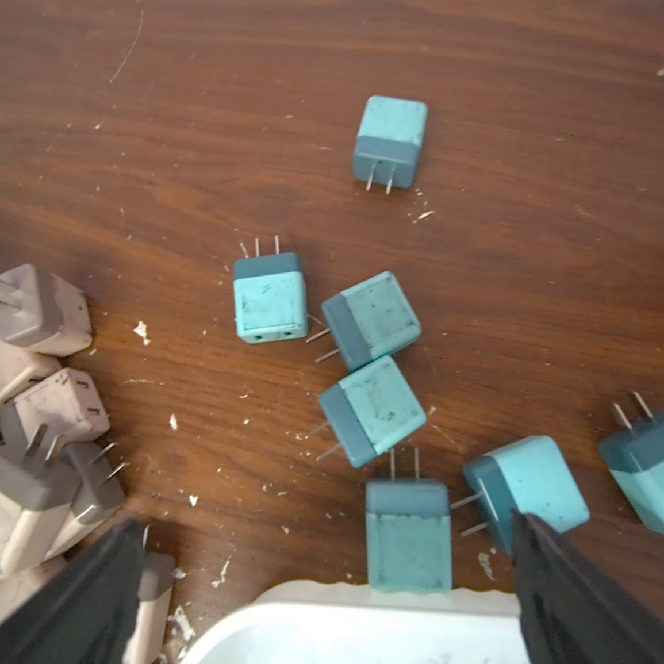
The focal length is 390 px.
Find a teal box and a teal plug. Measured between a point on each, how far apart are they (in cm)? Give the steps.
Teal box: at (268, 286), depth: about 23.0 cm
Teal plug: at (395, 119), depth: about 23.9 cm
Difference across the image: about 12.4 cm
Depth difference = 23.9 - 23.0 = 0.9 cm
Total distance = sqrt(difference across the image^2 + depth difference^2) = sqrt(12.4^2 + 0.9^2) = 12.4 cm
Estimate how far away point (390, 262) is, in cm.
25.2
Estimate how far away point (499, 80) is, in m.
0.28
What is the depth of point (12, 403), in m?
0.23
